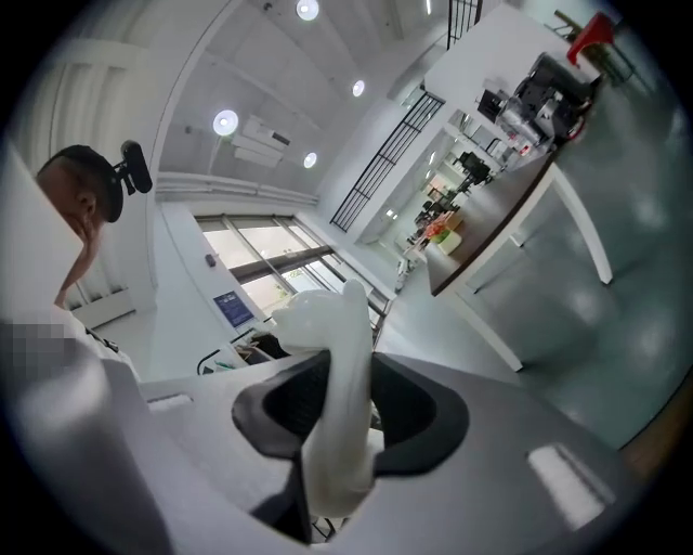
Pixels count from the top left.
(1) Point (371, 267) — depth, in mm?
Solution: I'd estimate 5215 millimeters.
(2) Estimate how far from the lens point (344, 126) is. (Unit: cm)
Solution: Looks like 408.1 centimeters.
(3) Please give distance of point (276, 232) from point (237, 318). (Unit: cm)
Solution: That's roughly 294.0 centimeters.
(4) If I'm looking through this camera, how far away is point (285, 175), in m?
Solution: Maybe 3.884 meters.
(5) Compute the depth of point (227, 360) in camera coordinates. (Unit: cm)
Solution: Approximately 92.8 centimeters.
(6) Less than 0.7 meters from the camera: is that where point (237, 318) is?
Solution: No
